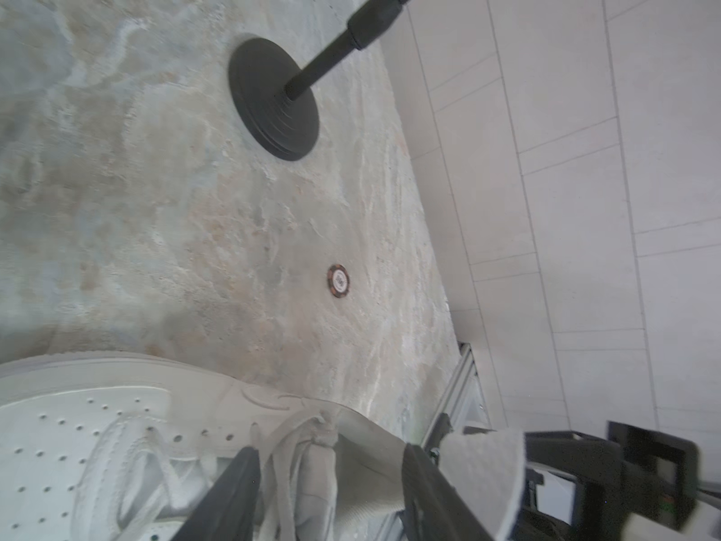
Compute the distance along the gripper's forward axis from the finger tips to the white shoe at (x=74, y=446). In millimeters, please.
The approach depth from the fingertips to the white shoe at (x=74, y=446) is about 33 mm.
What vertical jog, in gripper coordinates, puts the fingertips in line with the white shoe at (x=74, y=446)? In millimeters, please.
The up/down move of the end effector in its own frame that lines it up with the white shoe at (x=74, y=446) is 39 mm down.
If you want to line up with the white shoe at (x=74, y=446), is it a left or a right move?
The lateral correction needed for the white shoe at (x=74, y=446) is to the left.
